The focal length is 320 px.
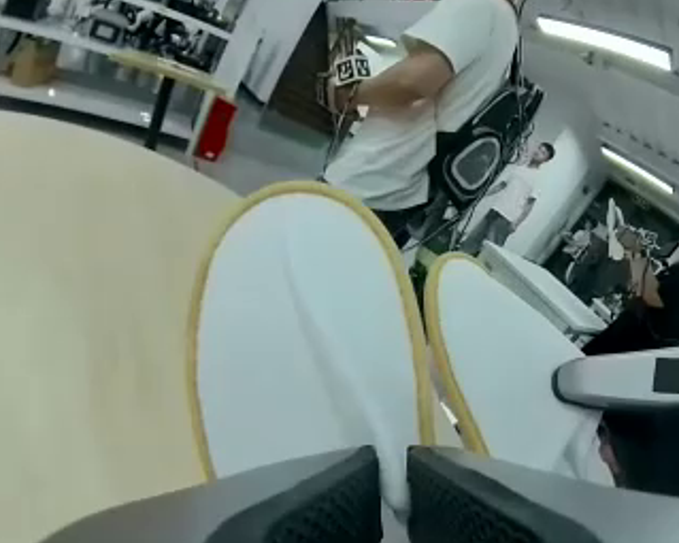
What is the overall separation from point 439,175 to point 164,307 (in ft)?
2.409

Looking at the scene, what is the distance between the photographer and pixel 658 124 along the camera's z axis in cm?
250.1

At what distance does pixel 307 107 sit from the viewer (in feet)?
18.370

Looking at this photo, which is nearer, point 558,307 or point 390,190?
point 390,190

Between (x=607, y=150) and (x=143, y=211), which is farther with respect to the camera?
(x=607, y=150)

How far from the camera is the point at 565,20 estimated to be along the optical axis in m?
1.832

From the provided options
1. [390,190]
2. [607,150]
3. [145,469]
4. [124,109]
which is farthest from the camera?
[607,150]

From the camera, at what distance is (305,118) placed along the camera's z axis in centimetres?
552.4

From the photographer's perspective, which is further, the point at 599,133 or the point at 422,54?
the point at 599,133

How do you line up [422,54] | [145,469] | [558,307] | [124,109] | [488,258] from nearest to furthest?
[145,469]
[422,54]
[558,307]
[488,258]
[124,109]

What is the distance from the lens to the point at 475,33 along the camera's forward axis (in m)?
0.620

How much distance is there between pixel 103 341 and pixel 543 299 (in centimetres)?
139.1

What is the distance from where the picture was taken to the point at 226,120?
8.680ft

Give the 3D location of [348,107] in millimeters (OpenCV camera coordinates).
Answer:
(13, -455, 848)

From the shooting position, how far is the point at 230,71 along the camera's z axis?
2.601 m

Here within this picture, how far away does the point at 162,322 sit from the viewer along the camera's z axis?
0.271 m

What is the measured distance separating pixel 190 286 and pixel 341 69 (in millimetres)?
773

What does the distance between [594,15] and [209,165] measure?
371.4cm

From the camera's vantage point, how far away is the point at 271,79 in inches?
184.36

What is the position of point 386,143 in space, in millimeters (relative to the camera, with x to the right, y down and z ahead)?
(113, -330, 794)

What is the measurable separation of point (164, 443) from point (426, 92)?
30.30 inches

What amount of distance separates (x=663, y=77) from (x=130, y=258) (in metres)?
3.730

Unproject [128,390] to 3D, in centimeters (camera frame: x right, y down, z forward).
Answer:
(-15.2, 8.1, 20.7)
